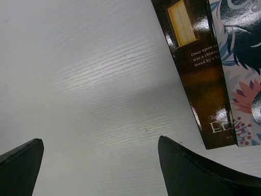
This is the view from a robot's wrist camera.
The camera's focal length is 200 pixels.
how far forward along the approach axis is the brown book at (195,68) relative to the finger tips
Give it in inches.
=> Estimated 2.7 inches.
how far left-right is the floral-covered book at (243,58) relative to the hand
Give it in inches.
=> 4.2 inches to the right, roughly.
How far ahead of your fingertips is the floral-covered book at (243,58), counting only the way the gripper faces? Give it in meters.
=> It's 0.046 meters.
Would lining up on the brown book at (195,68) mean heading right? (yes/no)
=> yes
